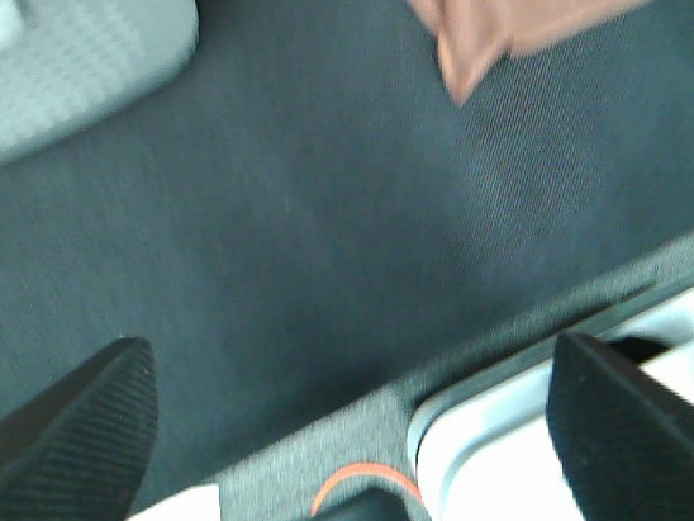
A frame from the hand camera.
Query: If I'm looking through this camera, how far away is the towel located at column 480, row 4, in cm? Tell me briefly.
Result: It's 35.5 centimeters away.
Query: Which is the more distant of the spot at column 147, row 430 and the spot at column 395, row 242? Tell me briefly.
Result: The farther one is the spot at column 395, row 242.
Query: Say which is nearer to the lens: the spot at column 42, row 48 or the spot at column 237, row 397. Tell me briefly.
Result: The spot at column 42, row 48.
Query: Give me the range from the camera to the spot at column 584, row 275. Answer in cm. Tell me briefly.
Result: About 35.2 centimeters.
